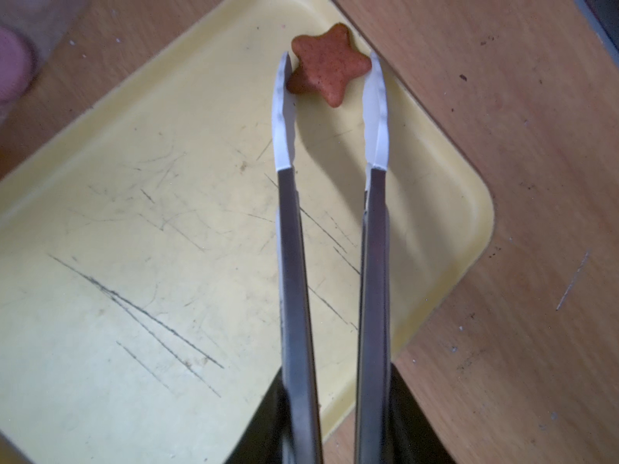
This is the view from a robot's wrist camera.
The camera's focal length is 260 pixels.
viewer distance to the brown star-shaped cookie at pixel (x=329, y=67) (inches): 6.2
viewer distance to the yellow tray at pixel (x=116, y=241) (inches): 6.4
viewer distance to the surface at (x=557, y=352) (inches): 7.0
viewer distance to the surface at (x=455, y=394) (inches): 6.7
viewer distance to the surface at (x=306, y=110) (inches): 6.8
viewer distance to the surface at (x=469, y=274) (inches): 6.9
